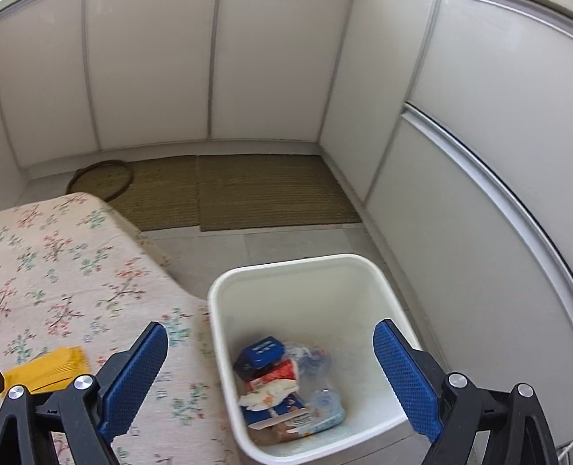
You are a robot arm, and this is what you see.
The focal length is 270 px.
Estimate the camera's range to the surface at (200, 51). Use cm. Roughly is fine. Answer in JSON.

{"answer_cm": 66}

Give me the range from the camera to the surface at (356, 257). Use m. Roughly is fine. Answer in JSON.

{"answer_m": 0.36}

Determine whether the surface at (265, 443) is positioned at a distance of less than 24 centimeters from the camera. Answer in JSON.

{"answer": false}

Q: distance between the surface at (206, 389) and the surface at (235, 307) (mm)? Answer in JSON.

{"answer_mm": 131}

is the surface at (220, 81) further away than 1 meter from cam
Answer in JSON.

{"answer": false}

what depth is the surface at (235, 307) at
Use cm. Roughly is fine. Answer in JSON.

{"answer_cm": 34}

